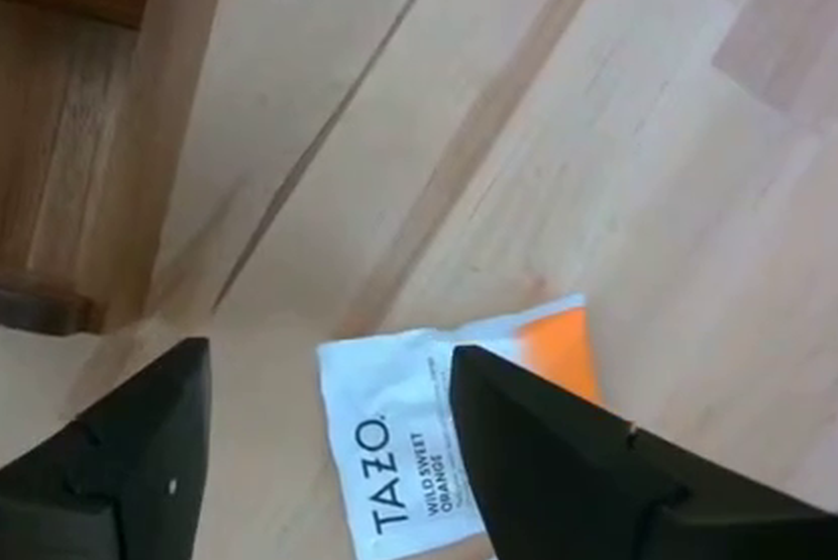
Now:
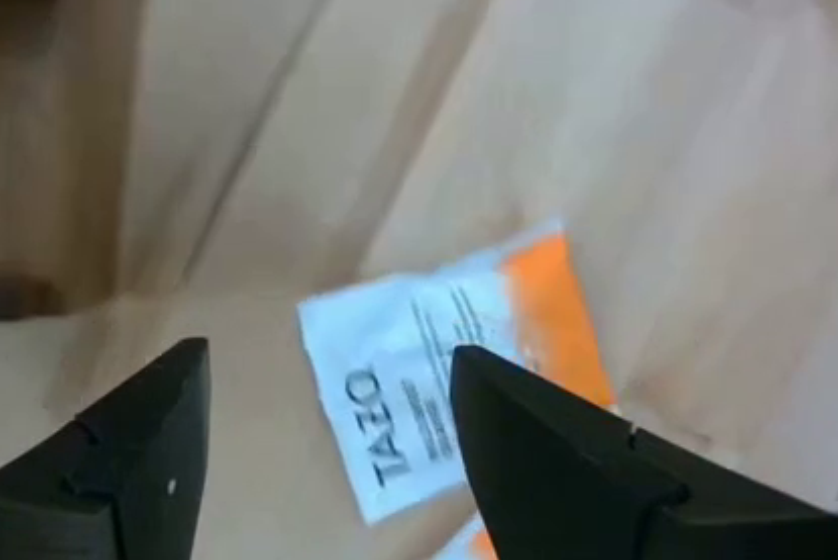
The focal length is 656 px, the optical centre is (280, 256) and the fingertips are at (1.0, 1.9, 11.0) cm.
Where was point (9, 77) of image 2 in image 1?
[75, 98]
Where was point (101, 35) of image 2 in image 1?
[172, 73]
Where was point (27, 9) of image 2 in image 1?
[103, 36]
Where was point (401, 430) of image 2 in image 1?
[405, 482]
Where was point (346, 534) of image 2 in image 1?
out of view
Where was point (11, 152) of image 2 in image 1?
[66, 169]
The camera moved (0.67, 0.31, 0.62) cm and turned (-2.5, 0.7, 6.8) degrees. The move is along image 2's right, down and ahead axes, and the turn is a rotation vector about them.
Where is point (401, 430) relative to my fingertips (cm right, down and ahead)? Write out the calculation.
In image 1: (405, 482)
Lens distortion: small
Without the rotation = (405, 482) rotated by (2.5, -0.7, -6.8) degrees = (419, 434)
Shift in x = 419 - 401 = 18 px
Pixels from centre = 419 - 280 = 139 px
Depth = (focal length * move right - pixels from centre * move ahead) / shift = (656 * 0.67 - 139 * 0.62) / 18 = (439.52 - 86.18) / 18 = 353.34 / 18 = 19.6 cm
Right of the camera = (x - centre x) * depth / focal length = (401 - 280) * 19.6 / 656 = 3.6 cm
Down from the camera = (y - centre y) * depth / focal length = (430 - 256) * 19.6 / 656 = 5.2 cm
Offset = (right, down, depth) - fingertips = (3.6, 5.2, 19.6) - (1.0, 1.9, 11.0) = (2.6, 3.3, 8.6) cm
Between the fingers? no
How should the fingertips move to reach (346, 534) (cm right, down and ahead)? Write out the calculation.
In image 1: out of view, so can't triangulate
Depth: about 19.6 cm
Right of the camera = (x - centre x) * depth / focal length = (346 - 280) * 19.6 / 656 = 2.0 cm
Down from the camera = (y - centre y) * depth / focal length = (534 - 256) * 19.6 / 656 = 8.3 cm
Offset = (right, down, depth) - fingertips = (2.0, 8.3, 19.6) - (1.0, 1.9, 11.0) = (1.0, 6.4, 8.6) cm
Between the fingers? no
